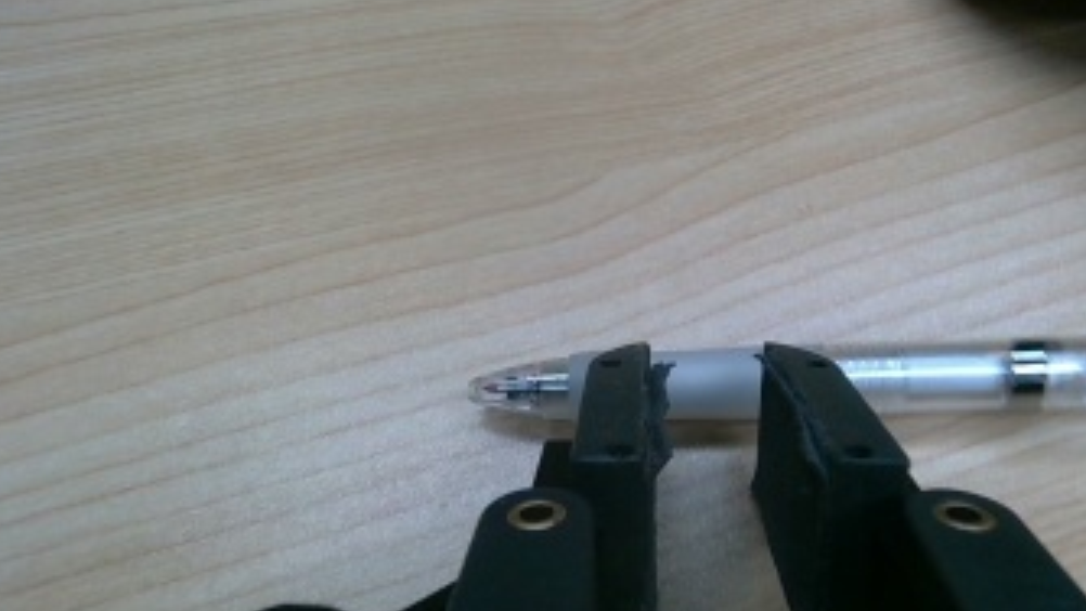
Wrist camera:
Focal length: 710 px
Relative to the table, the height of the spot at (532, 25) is 0 inches.
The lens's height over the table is 4 inches.
